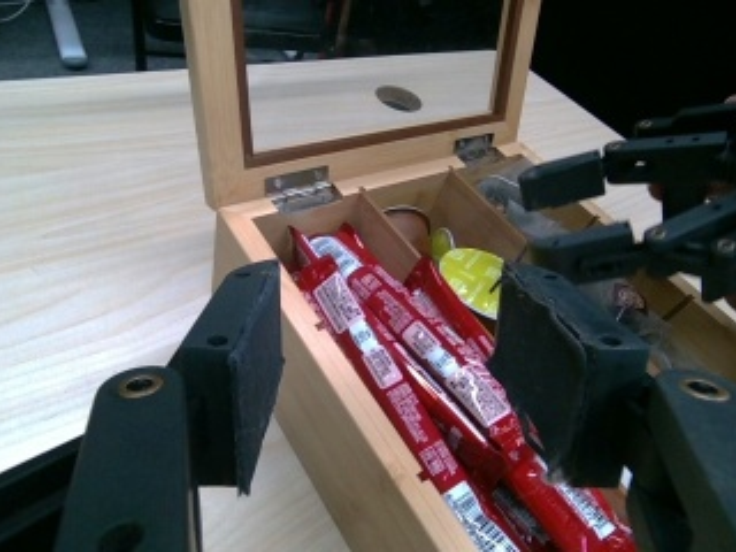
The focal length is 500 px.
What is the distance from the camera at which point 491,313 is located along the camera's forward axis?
9.17 inches

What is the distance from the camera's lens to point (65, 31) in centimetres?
145.0

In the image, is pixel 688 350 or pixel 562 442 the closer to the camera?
pixel 562 442

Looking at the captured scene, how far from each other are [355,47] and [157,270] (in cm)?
16.9

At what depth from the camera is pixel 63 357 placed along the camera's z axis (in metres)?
0.242

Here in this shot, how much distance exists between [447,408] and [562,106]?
1.733 feet

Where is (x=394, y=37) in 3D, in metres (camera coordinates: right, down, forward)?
(0.014, -0.131, 0.275)

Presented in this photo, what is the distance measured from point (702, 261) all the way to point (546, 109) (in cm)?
45.4

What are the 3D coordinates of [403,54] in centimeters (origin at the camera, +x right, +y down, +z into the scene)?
(2.0, -12.5, 28.1)

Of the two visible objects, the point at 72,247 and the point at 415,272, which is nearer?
the point at 415,272

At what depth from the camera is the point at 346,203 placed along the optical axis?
10.64 inches

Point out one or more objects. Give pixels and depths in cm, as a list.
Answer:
- red packets (403, 346): 22.1 cm

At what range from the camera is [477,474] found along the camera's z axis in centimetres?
19.8

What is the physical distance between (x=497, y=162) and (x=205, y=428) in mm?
301

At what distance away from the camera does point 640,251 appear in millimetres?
201

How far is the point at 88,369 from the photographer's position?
0.793 feet

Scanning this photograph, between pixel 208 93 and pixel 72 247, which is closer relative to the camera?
pixel 208 93

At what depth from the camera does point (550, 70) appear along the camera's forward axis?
3.405 ft
